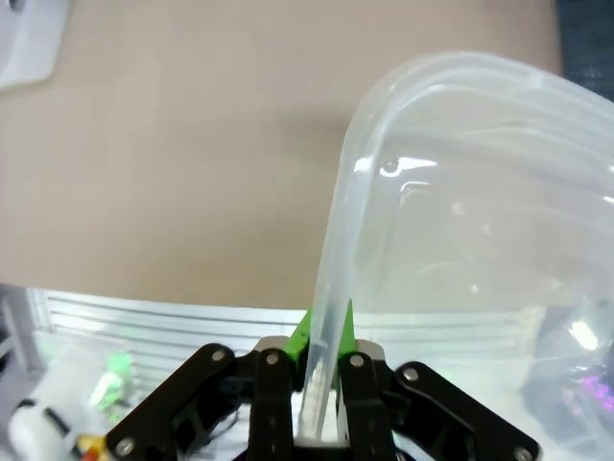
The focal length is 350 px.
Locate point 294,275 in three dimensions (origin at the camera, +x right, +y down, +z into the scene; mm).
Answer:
(-6, 44, 407)

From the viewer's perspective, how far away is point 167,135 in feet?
1.140

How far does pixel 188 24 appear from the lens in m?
0.324

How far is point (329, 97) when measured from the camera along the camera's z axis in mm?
370

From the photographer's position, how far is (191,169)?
360 millimetres

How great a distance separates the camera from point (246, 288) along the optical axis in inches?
15.78

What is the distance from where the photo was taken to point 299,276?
0.409 metres

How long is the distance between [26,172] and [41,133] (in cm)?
5.0

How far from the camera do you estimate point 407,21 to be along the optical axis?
36.3 centimetres

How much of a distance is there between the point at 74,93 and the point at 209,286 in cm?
27.9

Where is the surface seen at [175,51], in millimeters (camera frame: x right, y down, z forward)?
(-136, -205, 328)

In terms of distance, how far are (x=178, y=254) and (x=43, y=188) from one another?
7.38 inches

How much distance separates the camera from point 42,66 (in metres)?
0.297

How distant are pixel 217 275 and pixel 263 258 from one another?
0.186 ft

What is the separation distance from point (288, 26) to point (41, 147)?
0.319m

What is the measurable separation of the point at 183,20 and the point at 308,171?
22.7 cm

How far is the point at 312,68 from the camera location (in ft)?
1.180

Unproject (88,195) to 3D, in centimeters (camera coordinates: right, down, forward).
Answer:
(-23.8, -4.8, 34.2)
